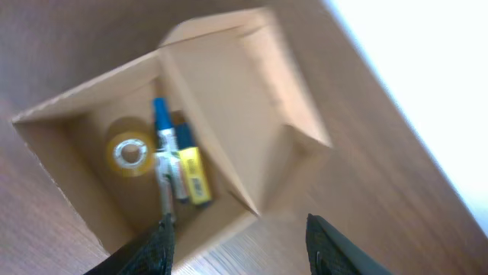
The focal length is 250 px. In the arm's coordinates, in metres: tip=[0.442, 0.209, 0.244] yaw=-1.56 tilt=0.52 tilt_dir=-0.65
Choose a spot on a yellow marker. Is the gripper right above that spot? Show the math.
Yellow marker: pixel (191, 160)
Going straight down, the gripper lands at: (183, 159)
Offset right in the image ≈ 0.010 m
Offset up in the image ≈ -0.002 m
Image right, in the arm's axes = (cos(yaw), sin(yaw)) = (cos(-1.56), sin(-1.56)) = (0.011, -1.000)
Image up, in the arm's axes = (-sin(yaw), cos(yaw)) = (1.000, 0.011)
Move = offset right · image right + offset up · image up = 0.010 · (0.011, -1.000) + (-0.002) · (1.000, 0.011) = (-0.002, -0.010) m
Target = tip + move = (0.442, 0.209) + (-0.002, -0.010) = (0.440, 0.199) m
Length of the move = √((-0.002)² + (-0.010)²) = 0.010 m
Lined up (within 0.02 m)? 0.010 < 0.02, so yes
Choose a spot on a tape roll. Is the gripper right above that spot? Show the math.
Tape roll: pixel (131, 150)
Going straight down, the gripper lands at: (183, 159)
Offset right in the image ≈ -0.063 m
Offset up in the image ≈ 0.012 m
Image right, in the arm's axes = (cos(yaw), sin(yaw)) = (cos(-1.56), sin(-1.56)) = (0.011, -1.000)
Image up, in the arm's axes = (-sin(yaw), cos(yaw)) = (1.000, 0.011)
Move = offset right · image right + offset up · image up = -0.063 · (0.011, -1.000) + 0.012 · (1.000, 0.011) = (0.011, 0.063) m
Target = tip + move = (0.442, 0.209) + (0.011, 0.063) = (0.453, 0.272) m
Length of the move = √(0.011² + 0.063²) = 0.064 m
Lined up (within 0.02 m)? 0.064 ≥ 0.02, so no
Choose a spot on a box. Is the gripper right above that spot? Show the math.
Box: pixel (219, 68)
Going straight down, the gripper lands at: (183, 159)
Offset right in the image ≈ 0.033 m
Offset up in the image ≈ 0.104 m
Image right, in the arm's axes = (cos(yaw), sin(yaw)) = (cos(-1.56), sin(-1.56)) = (0.011, -1.000)
Image up, in the arm's axes = (-sin(yaw), cos(yaw)) = (1.000, 0.011)
Move = offset right · image right + offset up · image up = 0.033 · (0.011, -1.000) + 0.104 · (1.000, 0.011) = (0.104, -0.032) m
Target = tip + move = (0.442, 0.209) + (0.104, -0.032) = (0.546, 0.177) m
Length of the move = √(0.104² + (-0.032)²) = 0.109 m
Lined up (within 0.02 m)? 0.109 ≥ 0.02, so no
